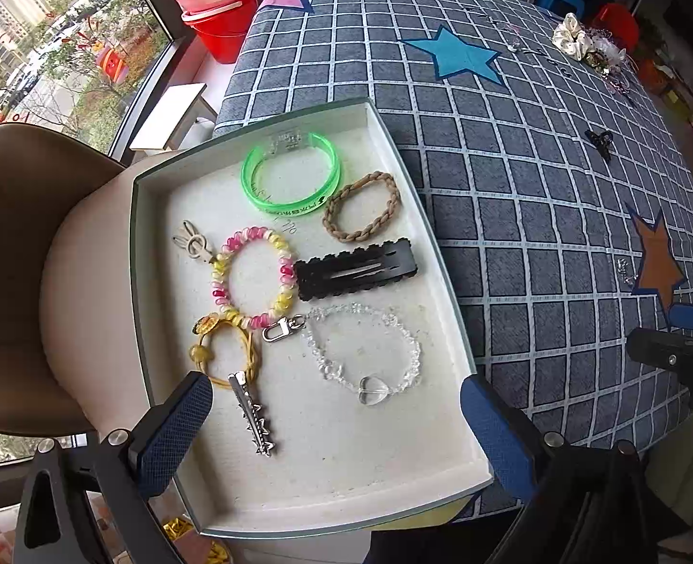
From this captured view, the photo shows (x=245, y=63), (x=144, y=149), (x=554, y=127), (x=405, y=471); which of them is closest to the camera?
(x=405, y=471)

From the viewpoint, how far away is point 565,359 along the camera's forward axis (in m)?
0.188

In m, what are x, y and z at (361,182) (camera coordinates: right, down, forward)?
(0.012, -0.074, 0.214)

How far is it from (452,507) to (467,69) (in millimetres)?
418

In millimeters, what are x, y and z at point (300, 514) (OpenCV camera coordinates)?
(-31, 166, 164)

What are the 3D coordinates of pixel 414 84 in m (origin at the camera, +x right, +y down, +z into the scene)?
(0.070, -0.197, 0.245)

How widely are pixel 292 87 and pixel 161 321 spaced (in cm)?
25.0

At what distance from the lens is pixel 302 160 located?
0.740 ft

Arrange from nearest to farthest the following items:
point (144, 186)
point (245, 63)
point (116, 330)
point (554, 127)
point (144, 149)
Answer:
point (144, 186) < point (554, 127) < point (245, 63) < point (116, 330) < point (144, 149)

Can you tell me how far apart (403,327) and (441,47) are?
1.072 ft

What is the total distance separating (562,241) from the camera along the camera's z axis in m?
0.206

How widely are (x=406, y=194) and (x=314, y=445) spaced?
185 millimetres

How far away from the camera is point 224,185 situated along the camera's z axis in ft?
0.738

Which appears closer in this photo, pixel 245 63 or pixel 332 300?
pixel 332 300

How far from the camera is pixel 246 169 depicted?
21.3 cm

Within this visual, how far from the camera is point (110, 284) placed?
1.143ft

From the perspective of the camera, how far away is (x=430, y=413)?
0.184 metres

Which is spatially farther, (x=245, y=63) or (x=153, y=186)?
(x=245, y=63)

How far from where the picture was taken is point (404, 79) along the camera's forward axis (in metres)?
0.247

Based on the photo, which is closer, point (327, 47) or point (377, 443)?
point (377, 443)

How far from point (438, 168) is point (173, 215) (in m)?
0.228

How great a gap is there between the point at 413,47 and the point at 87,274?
1.900 ft

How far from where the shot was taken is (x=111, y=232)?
1.208 ft
